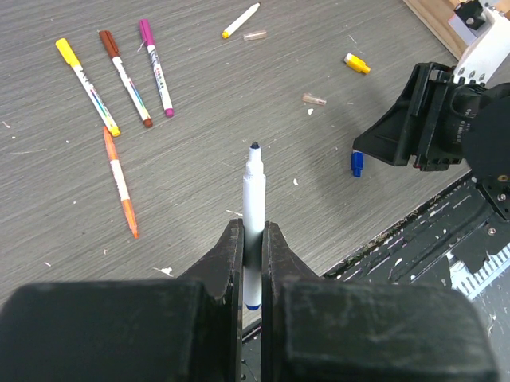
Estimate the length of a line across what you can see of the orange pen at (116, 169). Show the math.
Physical size ≈ 13.6 cm
Edges: (104, 127), (136, 237)
Size in the image = √((136 - 104)² + (237 - 127)²) = 115 px
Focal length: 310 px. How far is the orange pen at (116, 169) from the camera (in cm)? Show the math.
Distance = focal length · physical size / size in the image = 310 · 13.6 / 115 = 36.7 cm
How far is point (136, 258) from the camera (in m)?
0.342
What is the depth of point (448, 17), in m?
0.487
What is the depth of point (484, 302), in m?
0.412
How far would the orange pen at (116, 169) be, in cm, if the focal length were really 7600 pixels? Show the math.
Distance = focal length · physical size / size in the image = 7600 · 13.6 / 115 = 898.8 cm
